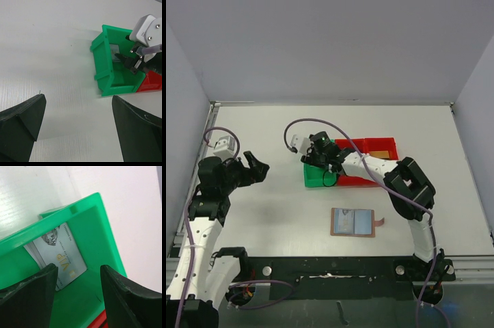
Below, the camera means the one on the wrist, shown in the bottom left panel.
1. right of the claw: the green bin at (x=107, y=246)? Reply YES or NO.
YES
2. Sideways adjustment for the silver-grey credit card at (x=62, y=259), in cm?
The lateral shift required before the jaws line up with the silver-grey credit card at (x=62, y=259) is 2.4 centimeters left.
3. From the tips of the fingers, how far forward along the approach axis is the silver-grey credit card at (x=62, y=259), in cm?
The remaining forward travel before the fingers are even with the silver-grey credit card at (x=62, y=259) is 3.0 centimeters.
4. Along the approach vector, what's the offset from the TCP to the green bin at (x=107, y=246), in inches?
Moving straight along its axis, the tool tip reaches the level of the green bin at (x=107, y=246) after 0.6 inches.
